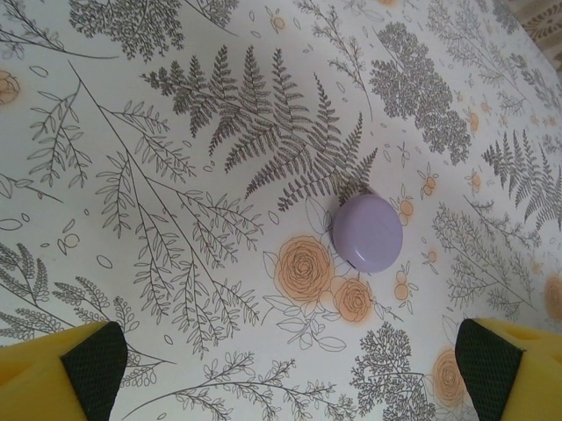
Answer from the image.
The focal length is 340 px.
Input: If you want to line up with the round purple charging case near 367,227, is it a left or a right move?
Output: Right, I think.
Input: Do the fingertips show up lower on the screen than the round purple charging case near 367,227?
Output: Yes.
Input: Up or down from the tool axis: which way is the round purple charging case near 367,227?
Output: You'd move down.
